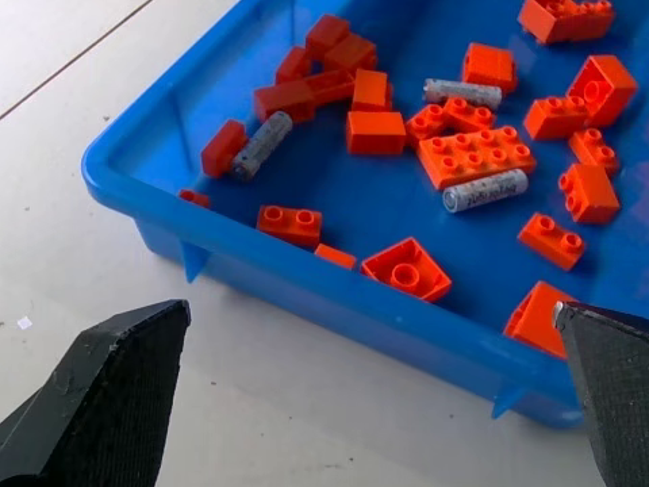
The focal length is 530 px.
Horizontal move in the image needed to bring the silver battery @ x=437, y=89 to the orange brick @ x=563, y=248: right.
In order to be centred horizontally, the grey battery @ x=491, y=188 would have to be shifted to the left.
Sliding the orange brick @ x=563, y=248 over to the silver battery @ x=437, y=89 would move it in the image in this vertical direction: up.
